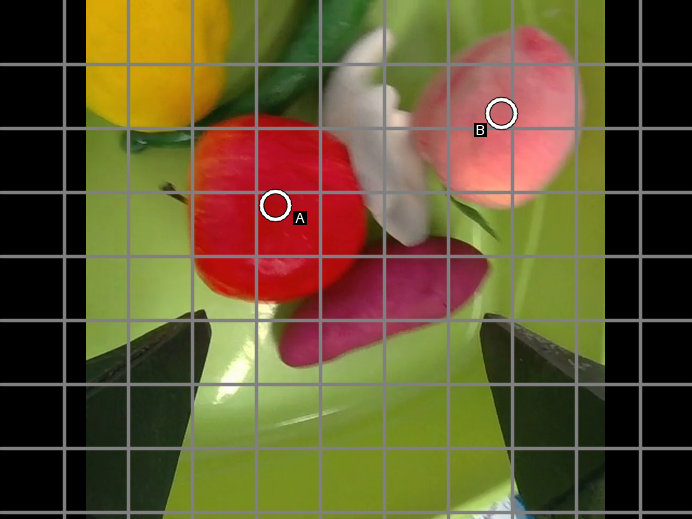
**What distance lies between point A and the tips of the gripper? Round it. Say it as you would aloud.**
five centimetres

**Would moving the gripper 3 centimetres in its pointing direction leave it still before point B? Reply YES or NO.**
YES

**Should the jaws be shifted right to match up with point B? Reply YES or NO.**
YES

